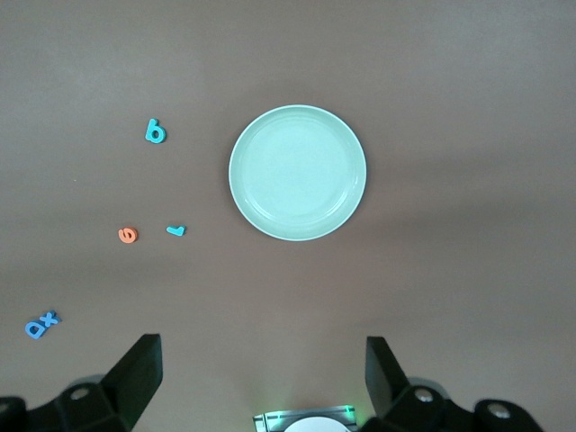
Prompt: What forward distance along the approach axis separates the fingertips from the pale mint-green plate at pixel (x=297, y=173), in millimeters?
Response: approx. 372 mm

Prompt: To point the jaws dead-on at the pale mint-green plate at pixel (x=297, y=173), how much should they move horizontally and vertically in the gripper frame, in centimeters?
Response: right by 2.5 cm / up by 8.4 cm

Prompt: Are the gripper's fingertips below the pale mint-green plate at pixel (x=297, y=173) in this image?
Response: yes

